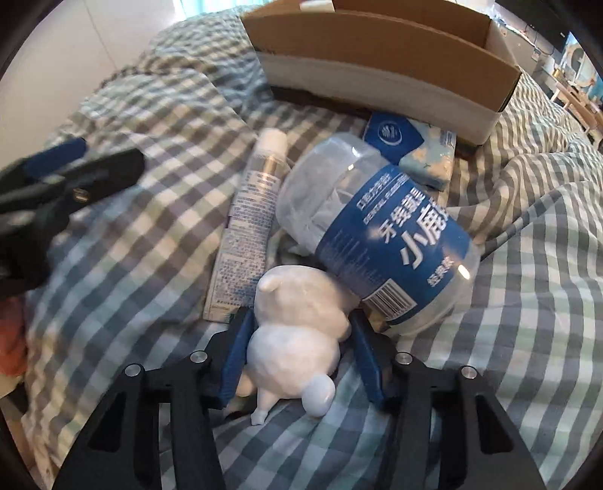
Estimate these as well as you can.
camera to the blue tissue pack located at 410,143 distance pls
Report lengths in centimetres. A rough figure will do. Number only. 15
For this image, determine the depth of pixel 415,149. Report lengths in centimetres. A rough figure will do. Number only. 15
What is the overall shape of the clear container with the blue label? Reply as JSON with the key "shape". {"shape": "cylindrical"}
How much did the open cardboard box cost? Can't tell from the photo.
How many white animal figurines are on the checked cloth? There is one white animal figurine on the cloth.
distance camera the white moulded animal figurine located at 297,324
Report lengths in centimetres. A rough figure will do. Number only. 10
